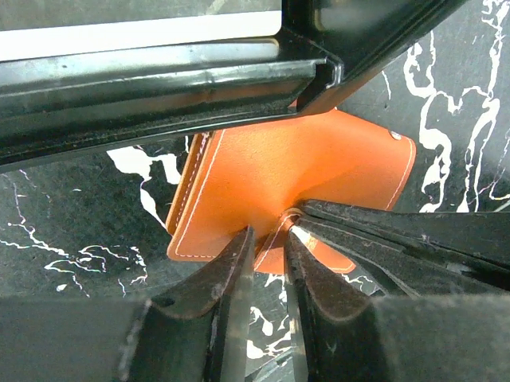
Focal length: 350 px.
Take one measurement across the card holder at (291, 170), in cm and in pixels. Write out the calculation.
Real size ~ 11.7 cm
Edges: (167, 217), (409, 173)
Size in pixels = sqrt((409 - 167)**2 + (217 - 173)**2) = 246 px
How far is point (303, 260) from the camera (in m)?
0.10
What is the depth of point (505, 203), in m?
0.28
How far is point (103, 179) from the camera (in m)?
0.12
